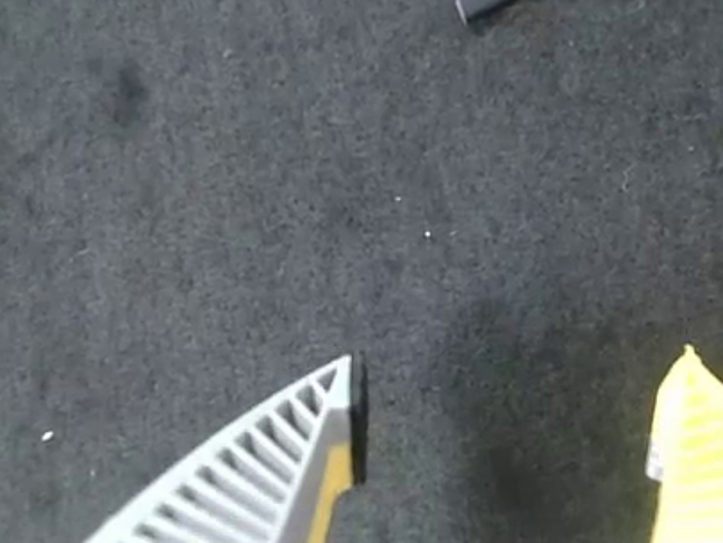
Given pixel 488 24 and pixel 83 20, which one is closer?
pixel 488 24

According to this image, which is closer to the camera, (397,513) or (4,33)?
(397,513)

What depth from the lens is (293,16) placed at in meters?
0.172

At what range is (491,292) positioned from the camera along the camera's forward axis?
0.490 ft

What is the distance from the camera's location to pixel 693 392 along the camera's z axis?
0.386 feet

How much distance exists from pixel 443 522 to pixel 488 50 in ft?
0.292

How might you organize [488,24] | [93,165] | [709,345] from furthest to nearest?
[93,165] → [488,24] → [709,345]

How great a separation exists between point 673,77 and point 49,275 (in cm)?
13.5

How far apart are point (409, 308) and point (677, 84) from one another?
0.064 meters

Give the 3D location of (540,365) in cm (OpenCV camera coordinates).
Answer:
(3.2, 1.7, 14.5)

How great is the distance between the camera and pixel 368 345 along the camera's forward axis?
156 millimetres

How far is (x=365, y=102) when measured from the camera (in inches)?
6.44

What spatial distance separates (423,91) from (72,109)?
0.082 meters

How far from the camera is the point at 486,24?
0.518ft

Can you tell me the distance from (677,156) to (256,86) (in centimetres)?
8.6

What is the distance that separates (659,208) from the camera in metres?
0.142

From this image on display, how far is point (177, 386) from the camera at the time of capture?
0.167 meters

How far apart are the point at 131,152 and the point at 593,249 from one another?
101 millimetres

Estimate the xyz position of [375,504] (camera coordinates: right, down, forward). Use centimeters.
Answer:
(0.3, 4.3, 15.1)

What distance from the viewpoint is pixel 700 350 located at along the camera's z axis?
136 millimetres

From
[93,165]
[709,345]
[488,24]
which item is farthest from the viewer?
[93,165]

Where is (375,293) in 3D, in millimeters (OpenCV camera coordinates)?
(3, 4, 157)

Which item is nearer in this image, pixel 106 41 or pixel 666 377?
pixel 666 377
